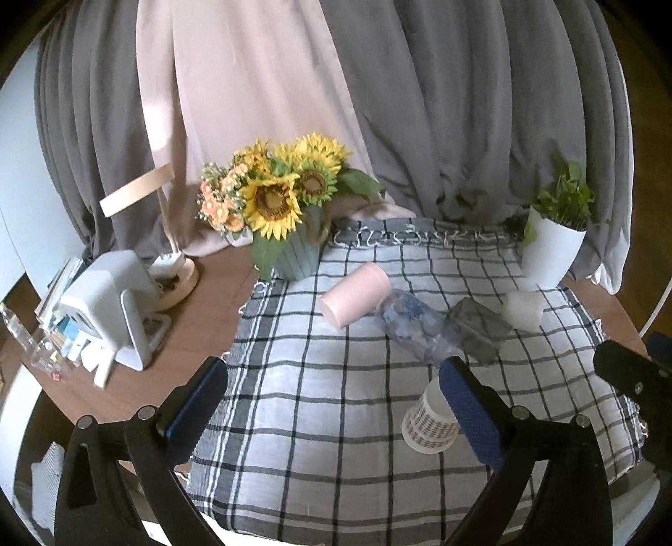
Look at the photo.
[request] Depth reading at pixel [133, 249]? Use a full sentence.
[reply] Pixel [133, 249] lies at roughly 64.5 cm from the camera.
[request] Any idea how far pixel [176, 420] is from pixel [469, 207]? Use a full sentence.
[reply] From pixel [176, 420] to pixel [469, 207] it is 64.8 cm.
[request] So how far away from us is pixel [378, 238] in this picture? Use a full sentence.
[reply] In this image, the depth of pixel [378, 238] is roughly 59.1 cm.
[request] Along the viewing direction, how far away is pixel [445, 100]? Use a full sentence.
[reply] Seen from the camera, pixel [445, 100] lies at a depth of 37.1 cm.
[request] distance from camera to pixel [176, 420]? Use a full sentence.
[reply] Pixel [176, 420] appears at a camera distance of 6.3 cm.
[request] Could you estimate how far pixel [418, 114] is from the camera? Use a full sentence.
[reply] Relative to the camera, pixel [418, 114] sits at a depth of 39.1 cm.
